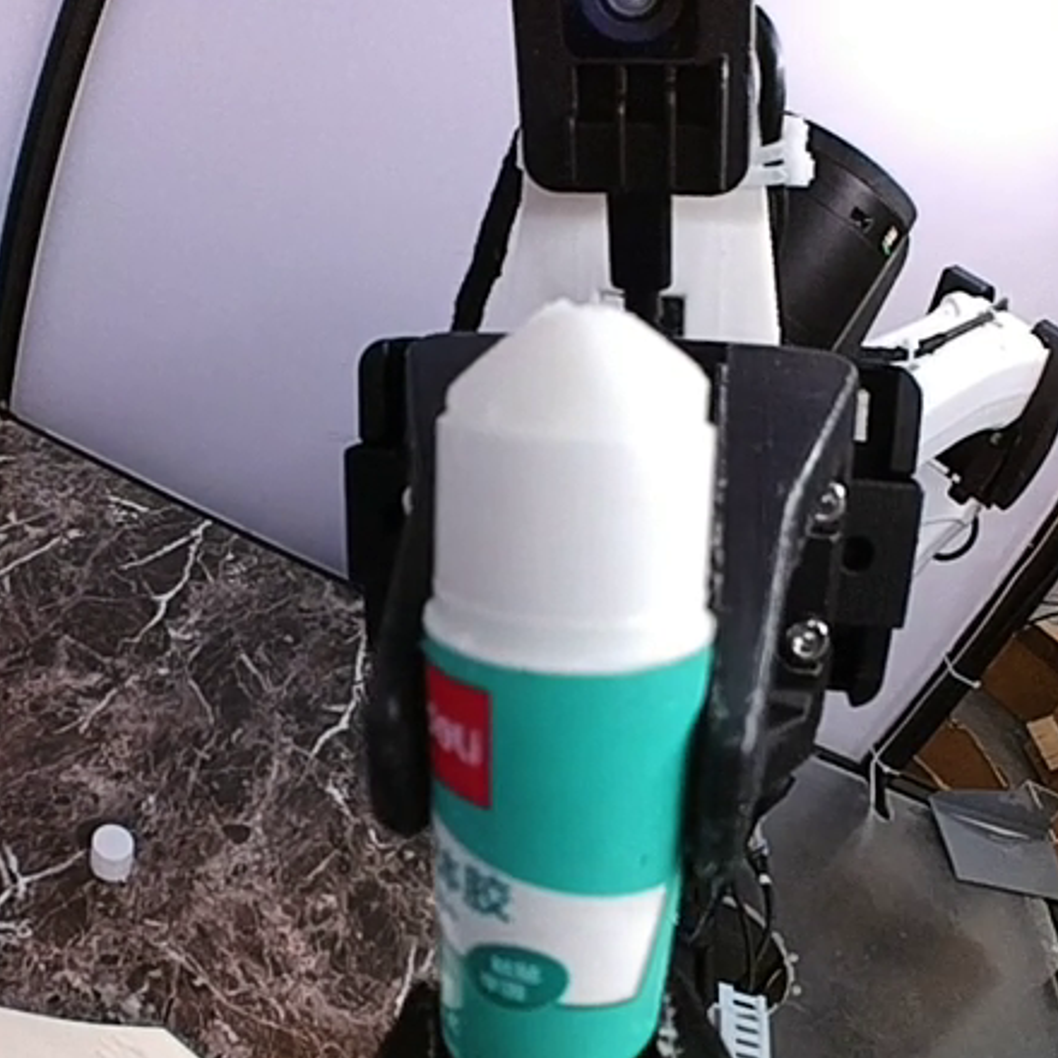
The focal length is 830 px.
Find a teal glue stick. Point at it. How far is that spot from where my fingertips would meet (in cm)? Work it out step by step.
Where the fingertips would meet: at (551, 1010), depth ≈ 9.2 cm
Teal glue stick: at (568, 623), depth ≈ 5.7 cm
Ahead = object depth − fingertip depth = 5.7 − 9.2 = -3.5 cm
Right of the fingertips ≈ 0.0 cm
Down from the fingertips ≈ -5.1 cm
Distance = √(ahead² + right² + down²) = √((-3.5)² + 0.0² + (-5.1)²) = 6.2 cm
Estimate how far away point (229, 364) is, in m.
0.708
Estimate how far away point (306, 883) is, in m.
0.447
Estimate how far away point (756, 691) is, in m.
0.066
